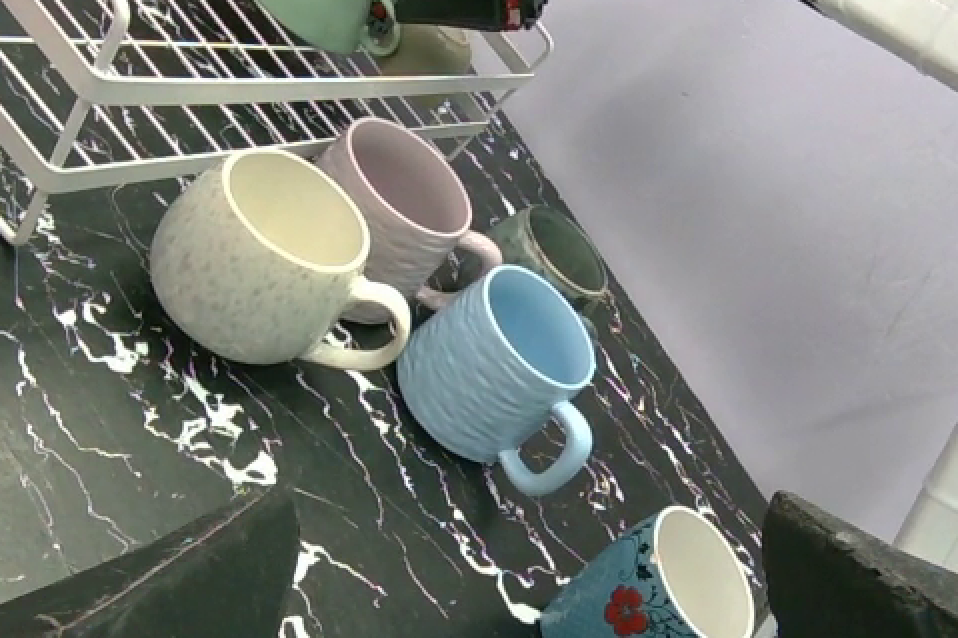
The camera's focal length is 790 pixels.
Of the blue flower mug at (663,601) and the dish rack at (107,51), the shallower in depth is the dish rack.
